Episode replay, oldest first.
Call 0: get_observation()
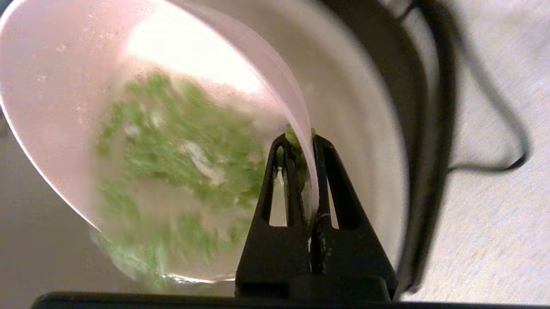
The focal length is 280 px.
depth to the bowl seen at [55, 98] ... 0.15m
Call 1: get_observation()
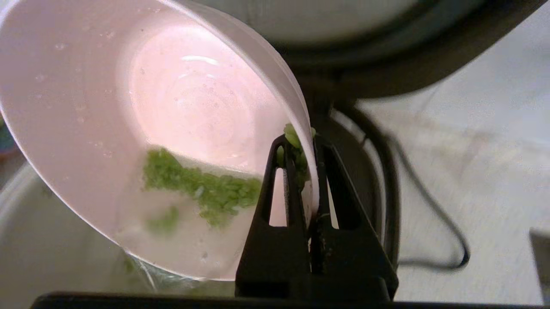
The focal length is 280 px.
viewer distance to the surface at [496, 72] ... 0.29m
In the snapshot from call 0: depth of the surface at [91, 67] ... 0.15m
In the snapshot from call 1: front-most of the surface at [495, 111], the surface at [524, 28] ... the surface at [524, 28]
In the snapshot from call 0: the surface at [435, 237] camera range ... 0.28m
